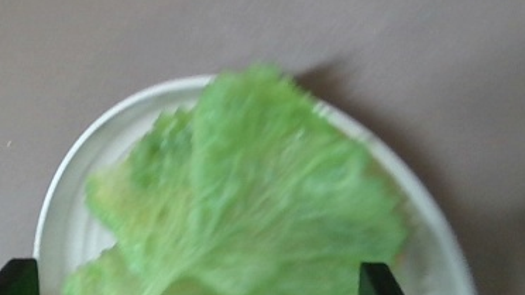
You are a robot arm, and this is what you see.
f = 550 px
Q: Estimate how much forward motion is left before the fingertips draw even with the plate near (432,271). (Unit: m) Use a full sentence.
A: The remaining forward travel before the fingers are even with the plate near (432,271) is 0.032 m.
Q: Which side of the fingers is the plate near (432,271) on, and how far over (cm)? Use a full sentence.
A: The arm's lateral step to align the jaws with the plate near (432,271) is 8.1 cm to the right.
